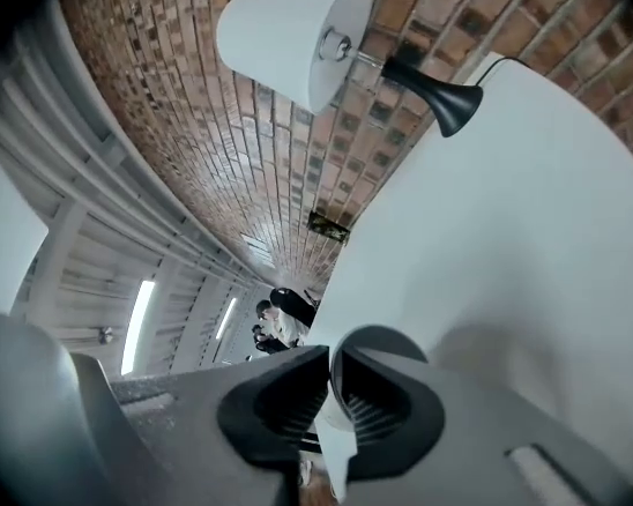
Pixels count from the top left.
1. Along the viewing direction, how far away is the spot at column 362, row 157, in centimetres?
45.1cm
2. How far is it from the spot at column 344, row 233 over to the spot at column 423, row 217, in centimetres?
54.8cm
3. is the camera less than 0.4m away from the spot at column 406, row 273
Yes
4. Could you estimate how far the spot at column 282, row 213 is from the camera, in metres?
0.973m
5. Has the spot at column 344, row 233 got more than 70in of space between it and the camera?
No
